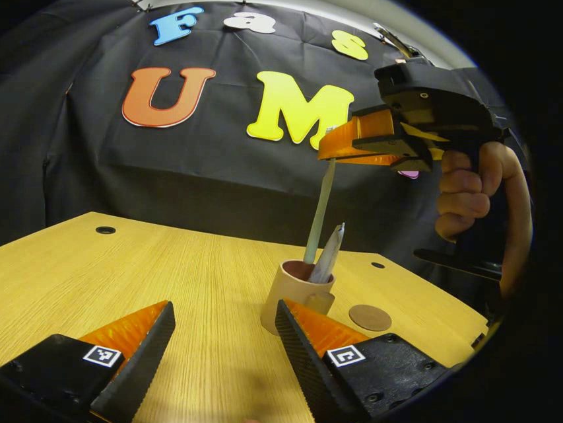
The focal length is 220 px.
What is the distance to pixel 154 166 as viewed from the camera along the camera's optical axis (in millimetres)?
490

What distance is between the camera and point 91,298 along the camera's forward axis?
0.15m

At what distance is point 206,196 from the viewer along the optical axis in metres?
0.55

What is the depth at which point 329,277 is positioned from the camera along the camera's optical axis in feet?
0.75

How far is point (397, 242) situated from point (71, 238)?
3.321ft

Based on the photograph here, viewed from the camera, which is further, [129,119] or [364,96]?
[364,96]

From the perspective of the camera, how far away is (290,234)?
63.8 centimetres

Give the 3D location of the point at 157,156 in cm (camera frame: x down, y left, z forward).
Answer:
(-17.7, 33.1, 48.9)

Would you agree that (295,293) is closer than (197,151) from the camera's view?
Yes

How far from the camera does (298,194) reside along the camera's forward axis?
2.016 feet

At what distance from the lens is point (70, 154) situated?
0.37 meters

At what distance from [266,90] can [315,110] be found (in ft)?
0.54

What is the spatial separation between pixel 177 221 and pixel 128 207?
159 mm

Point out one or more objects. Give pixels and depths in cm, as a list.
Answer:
- counter (72, 287): 15.0 cm
- cup (294, 293): 20.7 cm

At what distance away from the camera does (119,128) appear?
437 millimetres

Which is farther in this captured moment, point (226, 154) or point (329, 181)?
point (226, 154)

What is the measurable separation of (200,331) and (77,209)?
600 millimetres

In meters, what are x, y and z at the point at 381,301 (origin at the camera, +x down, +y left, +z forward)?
(0.201, -0.223, 0.370)
